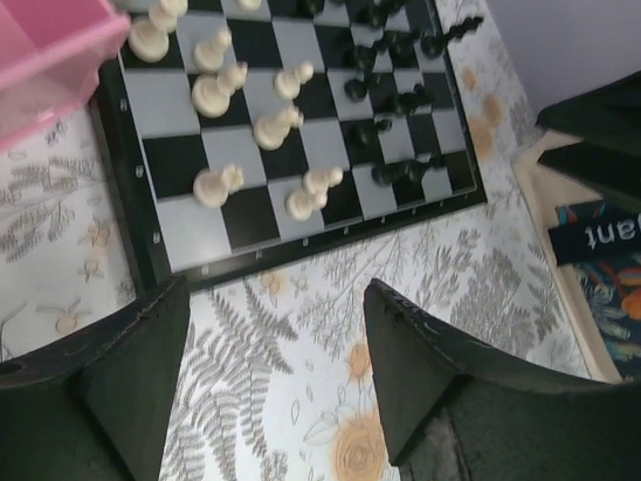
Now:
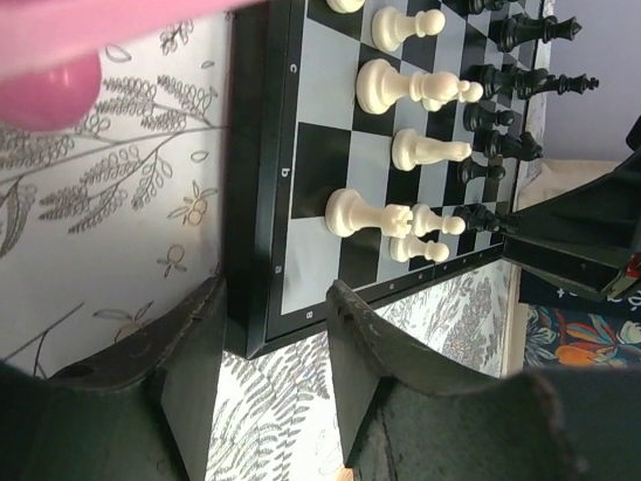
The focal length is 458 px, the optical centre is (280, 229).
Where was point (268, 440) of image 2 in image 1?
[227, 407]
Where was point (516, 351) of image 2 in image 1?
[586, 321]
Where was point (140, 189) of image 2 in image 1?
[52, 229]
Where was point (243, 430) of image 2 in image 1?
[196, 396]
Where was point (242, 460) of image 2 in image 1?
[203, 422]
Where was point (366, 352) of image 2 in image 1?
on the gripper
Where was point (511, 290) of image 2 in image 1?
[549, 257]
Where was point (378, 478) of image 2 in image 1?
on the gripper
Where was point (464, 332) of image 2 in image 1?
[483, 307]
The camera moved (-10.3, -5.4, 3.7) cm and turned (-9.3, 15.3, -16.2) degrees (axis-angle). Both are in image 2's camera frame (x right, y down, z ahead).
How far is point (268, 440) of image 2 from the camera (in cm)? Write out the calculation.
Same point in image 1: (227, 407)
Lens distortion: small
Without the rotation = (227, 407) rotated by (9.3, -15.3, 16.2) degrees = (63, 297)
Disparity in x = 63 − 268 = -205 px
Pixels from centre = 63 − 280 = -217 px
Depth = (focal length × move right − pixels from centre × move ahead) ÷ disparity = (458 × (-10.3) − (-217) × 3.7) ÷ (-205) = (-4717.4 − (-802.9)) ÷ (-205) = -3914.5 ÷ (-205) = 19.1 cm
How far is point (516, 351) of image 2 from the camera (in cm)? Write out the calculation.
Same point in image 1: (586, 321)
Lens distortion: small
Without the rotation = (586, 321) rotated by (9.3, -15.3, 16.2) degrees = (407, 294)
Disparity in x = 407 − 516 = -109 px
Pixels from centre = 407 − 280 = 127 px
Depth = (focal length × move right − pixels from centre × move ahead) ÷ disparity = (458 × (-10.3) − 127 × 3.7) ÷ (-109) = (-4717.4 − 469.9) ÷ (-109) = -5187.3 ÷ (-109) = 47.6 cm
